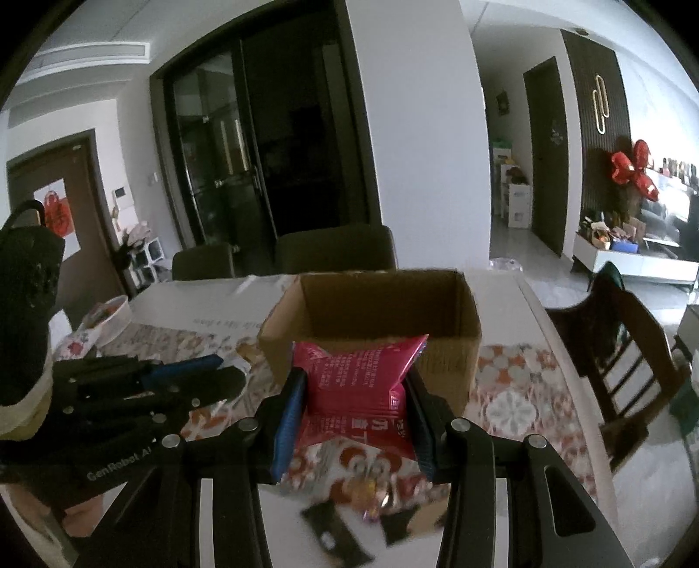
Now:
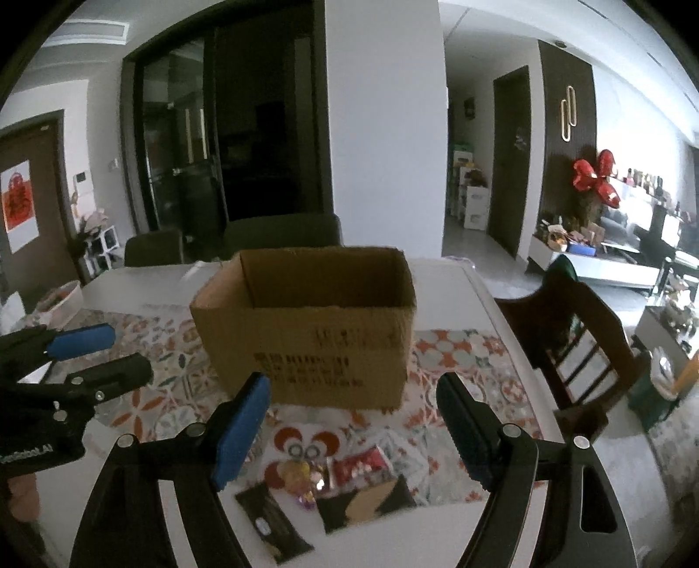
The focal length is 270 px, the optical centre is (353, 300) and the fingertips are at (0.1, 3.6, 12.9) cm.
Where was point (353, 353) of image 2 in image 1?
[420, 376]
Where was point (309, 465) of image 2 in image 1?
[374, 483]
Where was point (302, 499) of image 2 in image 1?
[366, 514]
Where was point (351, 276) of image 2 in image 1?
[413, 298]
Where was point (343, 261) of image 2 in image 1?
[404, 283]
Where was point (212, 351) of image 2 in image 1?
[277, 373]
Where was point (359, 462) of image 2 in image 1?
[421, 480]
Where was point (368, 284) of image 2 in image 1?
[430, 304]
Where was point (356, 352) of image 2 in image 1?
[424, 375]
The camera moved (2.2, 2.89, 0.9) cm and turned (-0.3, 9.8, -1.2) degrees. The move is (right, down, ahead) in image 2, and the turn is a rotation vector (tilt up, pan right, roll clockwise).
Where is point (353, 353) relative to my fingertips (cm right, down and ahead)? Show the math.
Match in image 1: (420, 376)
Lens distortion: too large to triangulate
Depth ≈ 25.7 cm
Right of the camera = (x − centre x) × depth / focal length = (353 − 353) × 25.7 / 270 = 0.0 cm
Down from the camera = (y − centre y) × depth / focal length = (353 − 300) × 25.7 / 270 = 5.0 cm
Offset = (right, down, depth) − fingertips = (0.0, 5.0, 25.7) − (0.1, 3.6, 12.9) = (-0.1, 1.4, 12.8) cm
Between the fingers? no
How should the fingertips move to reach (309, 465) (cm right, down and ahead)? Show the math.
Match in image 1: (374, 483)
Lens distortion: too large to triangulate
Depth ≈ 23.4 cm
Right of the camera ≈ -4.5 cm
Down from the camera ≈ 16.7 cm
Offset = (right, down, depth) − fingertips = (-4.5, 16.7, 23.4) − (0.1, 3.6, 12.9) = (-4.6, 13.1, 10.5) cm
Between the fingers? no
